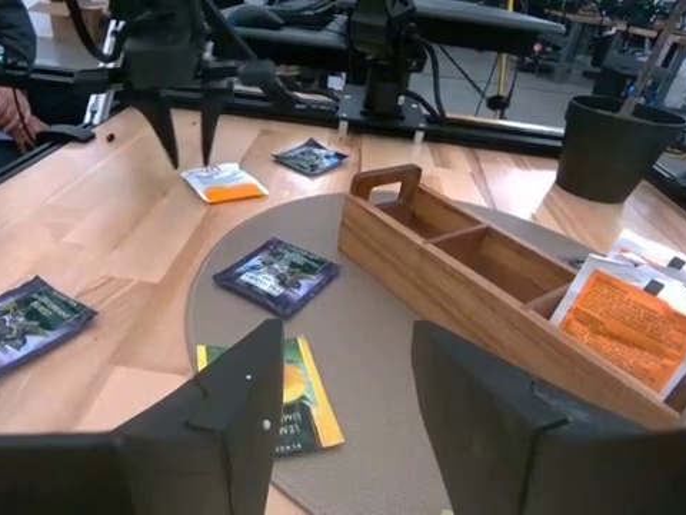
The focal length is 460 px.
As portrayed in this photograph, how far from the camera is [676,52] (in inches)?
165.62

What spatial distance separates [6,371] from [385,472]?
20.2 centimetres

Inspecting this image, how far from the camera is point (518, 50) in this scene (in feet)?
3.26

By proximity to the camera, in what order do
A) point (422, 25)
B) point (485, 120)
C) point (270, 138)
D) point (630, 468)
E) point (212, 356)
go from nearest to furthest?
point (630, 468) < point (212, 356) < point (270, 138) < point (485, 120) < point (422, 25)

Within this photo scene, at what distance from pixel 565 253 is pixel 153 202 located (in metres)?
0.38

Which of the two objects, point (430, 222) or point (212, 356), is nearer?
point (212, 356)

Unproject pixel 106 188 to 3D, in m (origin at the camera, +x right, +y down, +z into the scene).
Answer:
(-0.226, -0.066, 0.426)

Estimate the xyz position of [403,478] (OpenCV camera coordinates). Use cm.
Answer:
(2.8, 10.3, 21.8)

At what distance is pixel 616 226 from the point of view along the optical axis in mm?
504

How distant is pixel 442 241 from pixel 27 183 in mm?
377

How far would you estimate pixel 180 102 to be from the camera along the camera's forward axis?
65.9 cm

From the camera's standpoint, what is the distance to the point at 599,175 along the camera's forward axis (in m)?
0.54

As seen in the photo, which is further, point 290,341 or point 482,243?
point 482,243

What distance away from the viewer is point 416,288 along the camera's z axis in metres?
0.32

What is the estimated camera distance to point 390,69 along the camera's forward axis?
2.084ft

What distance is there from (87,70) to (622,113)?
556mm

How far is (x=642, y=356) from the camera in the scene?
0.25m

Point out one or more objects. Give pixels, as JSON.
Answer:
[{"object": "yellow-green packet", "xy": [287, 401]}]
